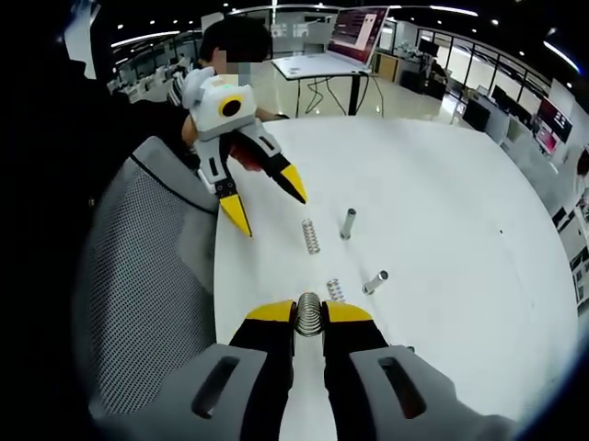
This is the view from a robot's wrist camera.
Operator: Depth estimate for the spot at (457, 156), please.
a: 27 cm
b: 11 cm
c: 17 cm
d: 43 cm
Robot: d: 43 cm
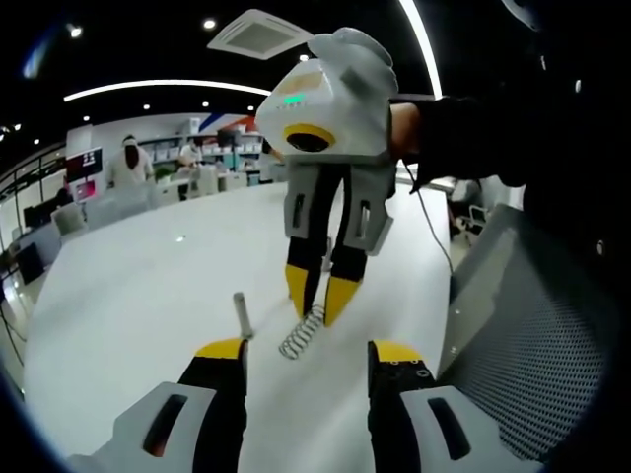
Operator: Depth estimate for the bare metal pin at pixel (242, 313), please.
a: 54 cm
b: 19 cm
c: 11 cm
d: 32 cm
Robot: b: 19 cm
